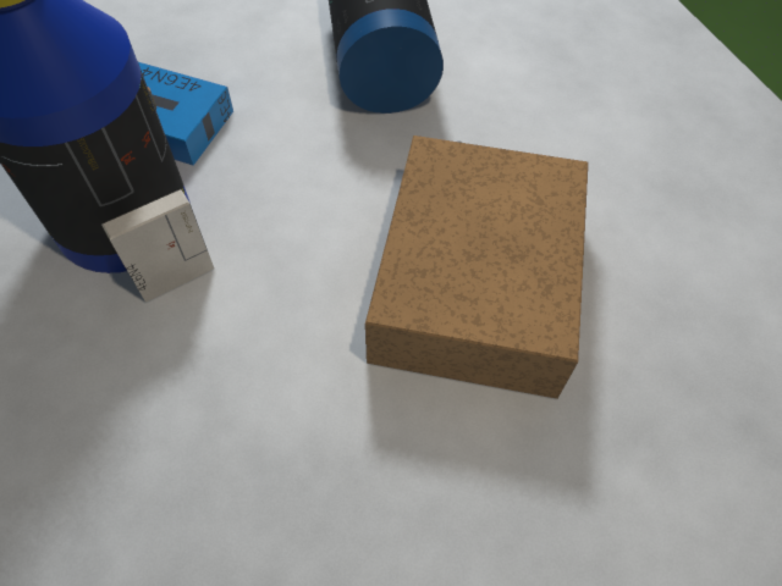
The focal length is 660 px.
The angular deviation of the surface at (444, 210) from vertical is 90 deg.
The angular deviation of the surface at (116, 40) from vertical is 37 deg.
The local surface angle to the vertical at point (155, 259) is 0 deg.
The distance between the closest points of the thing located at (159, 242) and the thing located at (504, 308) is 0.086 metres.
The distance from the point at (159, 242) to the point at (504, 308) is 0.155 metres.
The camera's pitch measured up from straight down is 33 deg.
